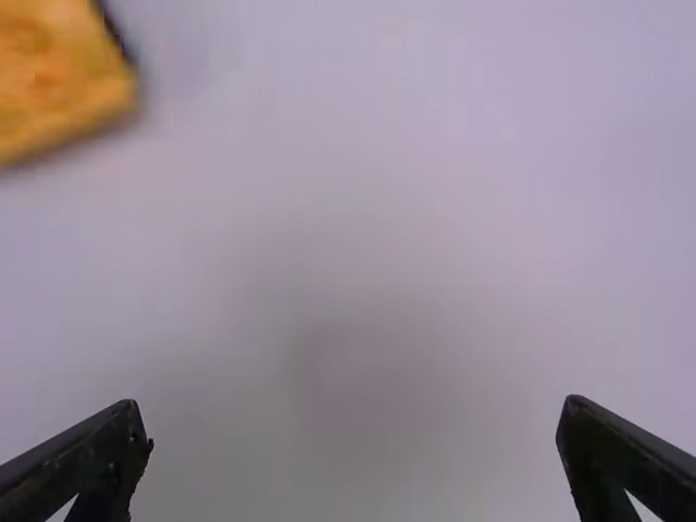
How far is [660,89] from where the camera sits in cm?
18.0

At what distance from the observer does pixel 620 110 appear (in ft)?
0.577

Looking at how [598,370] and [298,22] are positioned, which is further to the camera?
[598,370]

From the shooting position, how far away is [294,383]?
14.6 centimetres

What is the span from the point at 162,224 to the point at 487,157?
0.120 meters

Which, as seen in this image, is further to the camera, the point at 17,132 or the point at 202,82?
the point at 202,82

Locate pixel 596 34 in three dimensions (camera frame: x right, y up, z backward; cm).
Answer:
(10.2, 9.5, -17.4)

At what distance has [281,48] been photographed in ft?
0.481

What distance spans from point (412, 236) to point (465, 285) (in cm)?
2.8

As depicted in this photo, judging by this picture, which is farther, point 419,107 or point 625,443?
point 419,107

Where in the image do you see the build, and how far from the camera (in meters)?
(54, 82), 0.112 meters

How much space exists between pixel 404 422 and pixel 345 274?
0.190ft

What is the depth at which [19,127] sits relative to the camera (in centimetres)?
11.1

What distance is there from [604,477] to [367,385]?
0.083 m

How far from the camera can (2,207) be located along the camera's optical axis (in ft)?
0.421

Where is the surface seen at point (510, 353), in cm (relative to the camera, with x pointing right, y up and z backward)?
(6.2, -3.4, -16.4)

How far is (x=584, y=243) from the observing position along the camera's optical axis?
0.171 metres

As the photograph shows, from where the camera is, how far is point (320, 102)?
0.149 m
